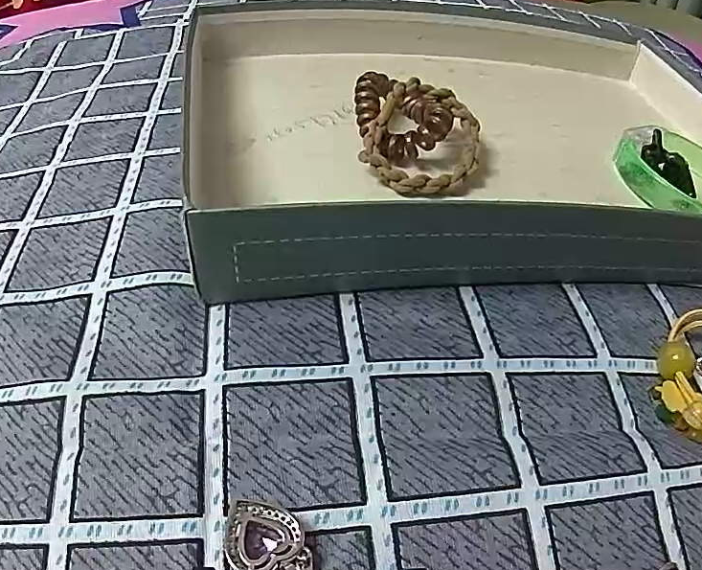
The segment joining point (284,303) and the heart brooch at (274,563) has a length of 0.084 meters.
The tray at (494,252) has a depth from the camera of 0.182 meters.
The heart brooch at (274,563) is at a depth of 0.116 meters.
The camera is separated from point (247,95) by 0.281 meters.
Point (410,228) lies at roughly 0.169 meters from the camera.
